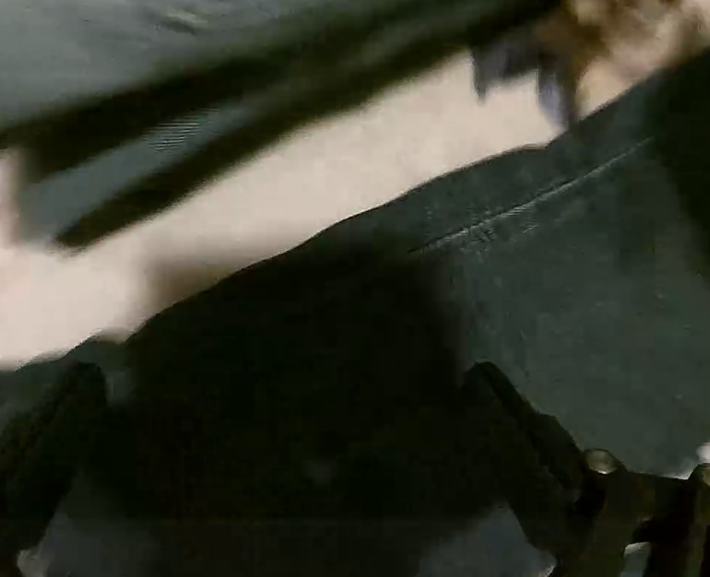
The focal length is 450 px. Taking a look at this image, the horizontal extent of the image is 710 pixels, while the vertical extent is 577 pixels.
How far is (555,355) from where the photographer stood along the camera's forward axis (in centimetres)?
14.7

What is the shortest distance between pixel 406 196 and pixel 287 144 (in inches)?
1.84

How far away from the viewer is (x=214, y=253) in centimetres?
16.2

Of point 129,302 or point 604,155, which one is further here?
point 129,302

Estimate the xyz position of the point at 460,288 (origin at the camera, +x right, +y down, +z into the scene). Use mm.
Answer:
(36, 1, 151)

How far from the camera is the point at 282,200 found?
0.157 metres

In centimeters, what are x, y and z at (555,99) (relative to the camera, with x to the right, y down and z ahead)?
(7.4, -6.3, 13.8)

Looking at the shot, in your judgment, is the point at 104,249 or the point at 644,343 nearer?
the point at 644,343

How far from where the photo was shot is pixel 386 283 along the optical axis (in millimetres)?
154

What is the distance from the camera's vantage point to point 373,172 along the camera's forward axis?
5.94 inches

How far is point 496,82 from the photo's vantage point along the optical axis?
14.1 cm

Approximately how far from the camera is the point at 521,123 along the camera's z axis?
14.2cm

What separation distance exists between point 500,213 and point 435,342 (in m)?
0.048

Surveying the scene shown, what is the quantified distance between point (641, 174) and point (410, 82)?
9.3 centimetres

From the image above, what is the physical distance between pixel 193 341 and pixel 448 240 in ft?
0.330

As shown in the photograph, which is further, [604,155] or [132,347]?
[132,347]

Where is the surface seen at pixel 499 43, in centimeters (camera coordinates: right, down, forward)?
(5.6, -8.5, 13.9)

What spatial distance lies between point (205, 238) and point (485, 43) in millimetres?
128

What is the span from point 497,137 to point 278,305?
97mm

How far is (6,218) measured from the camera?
181 millimetres

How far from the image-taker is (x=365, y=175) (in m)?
0.152
